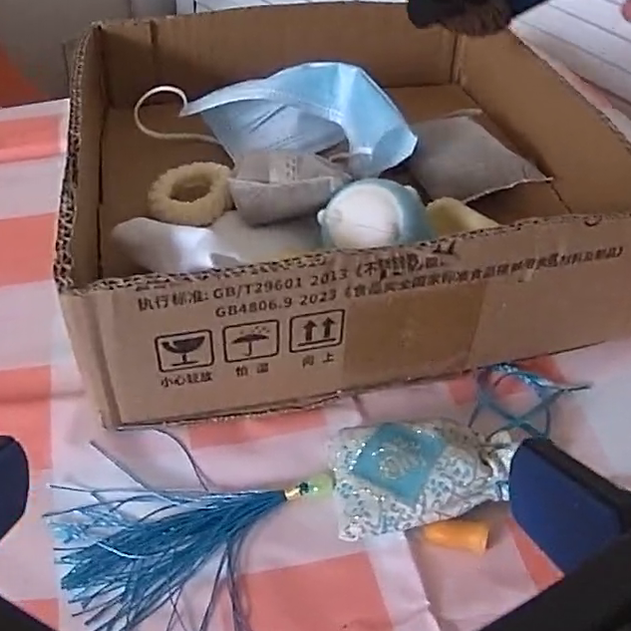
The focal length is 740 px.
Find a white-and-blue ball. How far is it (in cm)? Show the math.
Location: (373, 217)
Opposite edges: (317, 219), (427, 208)
Size in pixels = sqrt((427 - 317)^2 + (219 - 208)^2) = 111 px
Actual size: about 4.7 cm
Depth = focal length * actual size / size in pixels = 740 * 4.7 / 111 = 31.3 cm
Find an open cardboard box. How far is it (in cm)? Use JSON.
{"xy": [378, 317], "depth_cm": 27.4}
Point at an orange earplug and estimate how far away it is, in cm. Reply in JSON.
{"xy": [453, 541], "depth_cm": 24.9}
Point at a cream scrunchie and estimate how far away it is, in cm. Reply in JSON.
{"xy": [190, 194], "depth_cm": 37.0}
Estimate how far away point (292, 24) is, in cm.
45.2
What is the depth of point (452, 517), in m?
0.254
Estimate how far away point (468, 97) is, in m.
0.478
